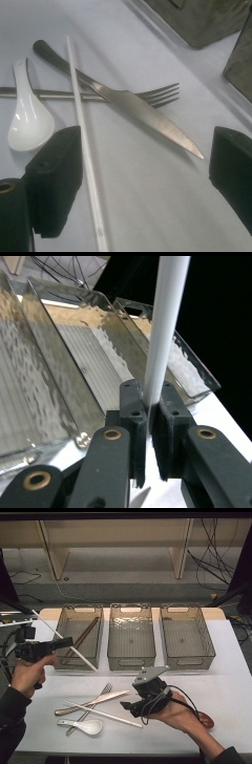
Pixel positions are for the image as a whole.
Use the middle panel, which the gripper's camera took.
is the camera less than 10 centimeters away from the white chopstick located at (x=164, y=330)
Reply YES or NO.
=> YES
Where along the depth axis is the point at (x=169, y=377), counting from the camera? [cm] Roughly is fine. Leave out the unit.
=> 41
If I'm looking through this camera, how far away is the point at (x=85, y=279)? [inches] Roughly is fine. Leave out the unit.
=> 78
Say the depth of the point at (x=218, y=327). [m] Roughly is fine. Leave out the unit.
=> 1.12
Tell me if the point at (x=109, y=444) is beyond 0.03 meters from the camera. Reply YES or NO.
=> YES
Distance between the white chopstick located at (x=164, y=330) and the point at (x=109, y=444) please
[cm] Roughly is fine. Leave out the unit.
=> 4
